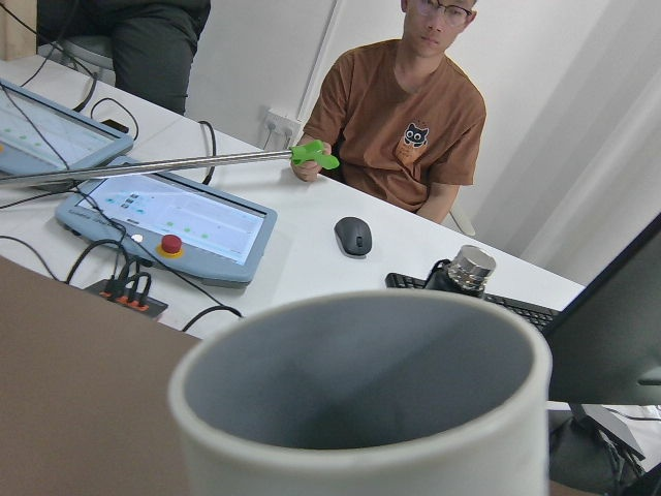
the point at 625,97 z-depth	81 in
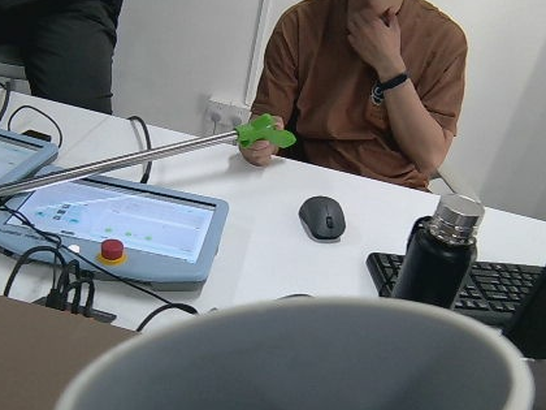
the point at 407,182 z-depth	58 in
